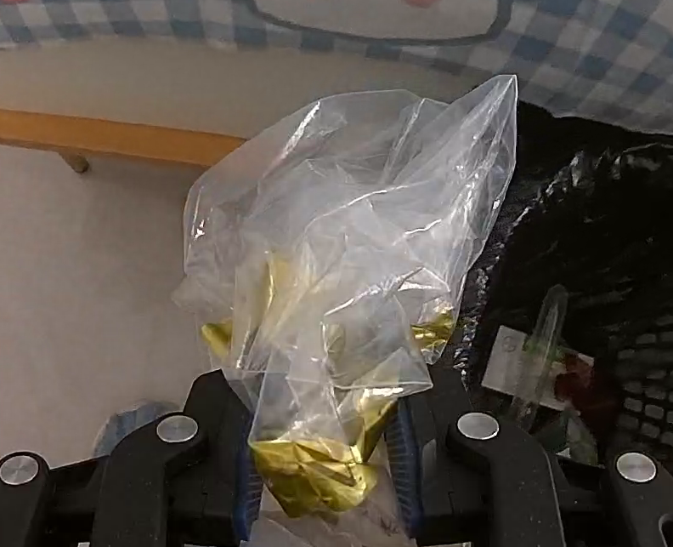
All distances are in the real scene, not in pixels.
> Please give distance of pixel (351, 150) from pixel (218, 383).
5.0 centimeters
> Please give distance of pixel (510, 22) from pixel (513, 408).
37.7 centimeters
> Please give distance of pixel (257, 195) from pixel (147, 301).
44.0 centimeters
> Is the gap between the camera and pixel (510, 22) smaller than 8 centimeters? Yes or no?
no
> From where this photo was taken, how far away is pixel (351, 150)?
9.7 centimeters
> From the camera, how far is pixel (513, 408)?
46.5 centimeters
